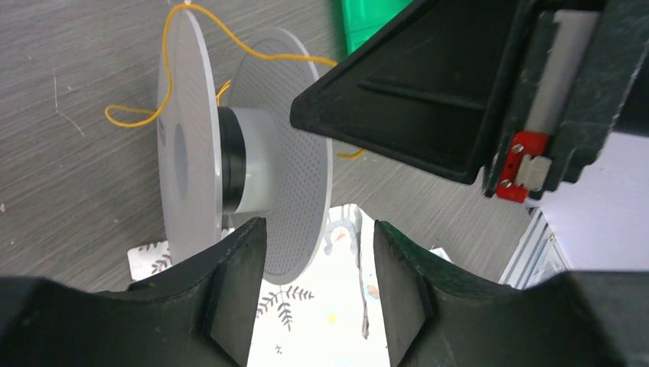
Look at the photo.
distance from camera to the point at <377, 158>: 47 cm
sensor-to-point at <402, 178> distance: 49 cm
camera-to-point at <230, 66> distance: 37 cm
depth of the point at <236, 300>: 9 cm
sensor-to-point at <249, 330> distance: 11 cm
